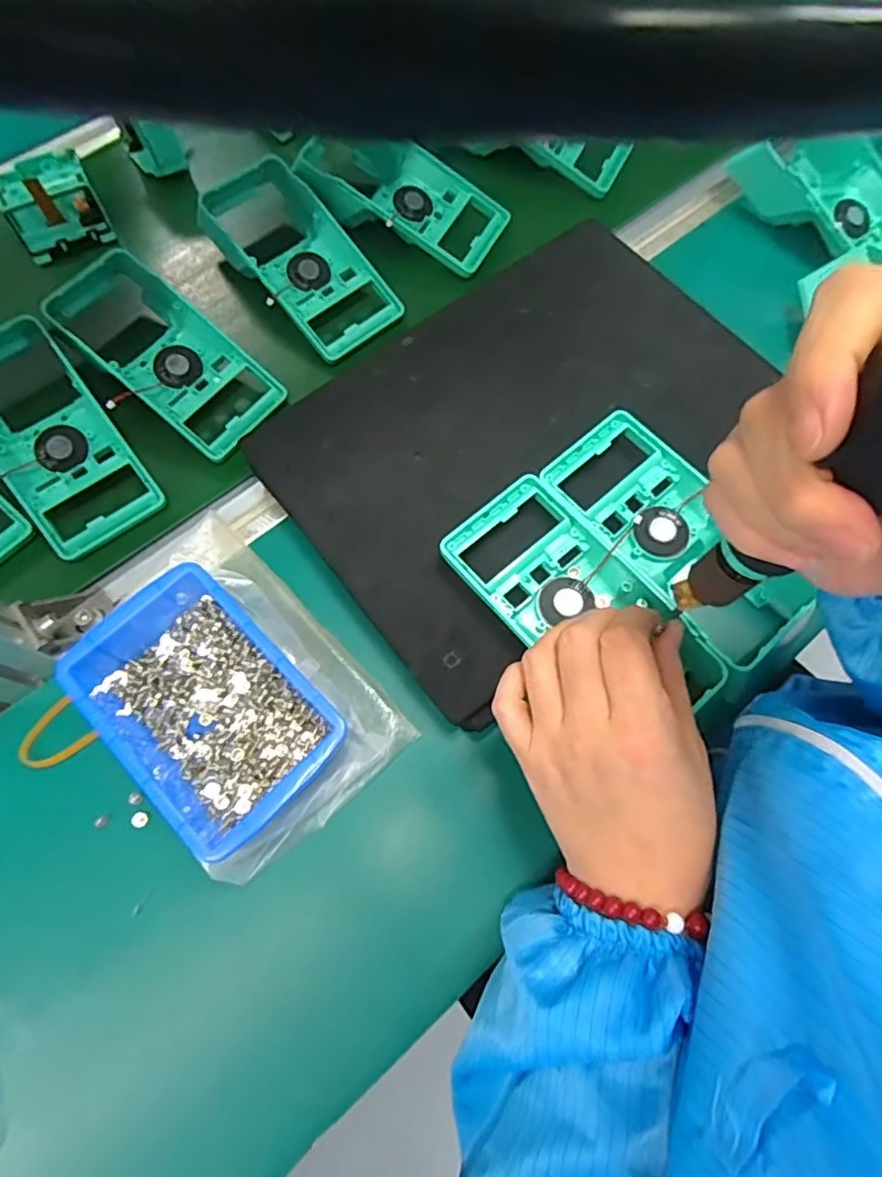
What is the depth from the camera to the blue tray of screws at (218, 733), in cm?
34.2
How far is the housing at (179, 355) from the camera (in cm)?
45.3
